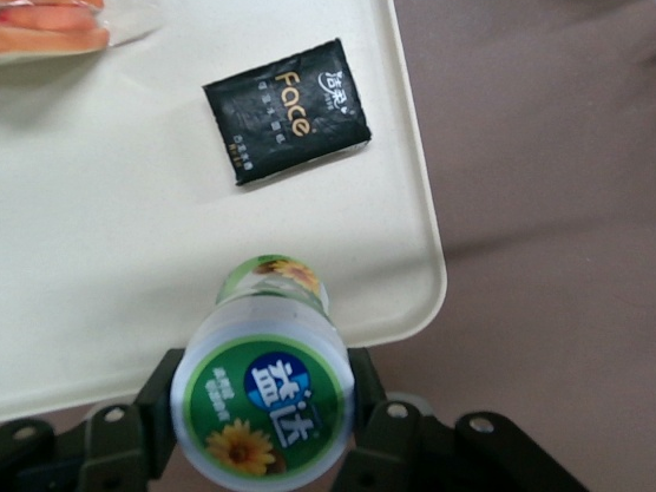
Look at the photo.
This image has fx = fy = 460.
- Is the sign of range_to(the gum) minus range_to(the black packet at x=284, y=112) positive or negative?
= negative
- If a fog effect that thickens with distance were added to this image, which of the black packet at x=284, y=112 or the gum would look more washed out?
= the black packet
